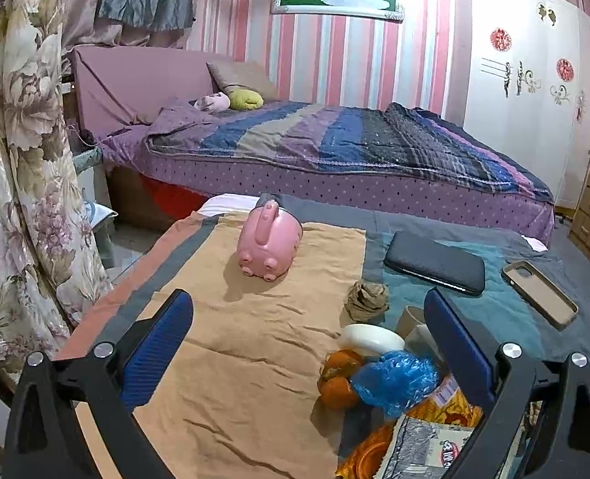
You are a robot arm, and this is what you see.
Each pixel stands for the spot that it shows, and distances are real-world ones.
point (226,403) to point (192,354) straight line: 2.5in
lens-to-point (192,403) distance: 7.7in
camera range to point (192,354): 9.6in
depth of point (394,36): 81.3in
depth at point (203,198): 42.5in
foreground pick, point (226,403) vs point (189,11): point (226,403)
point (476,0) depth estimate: 49.2in
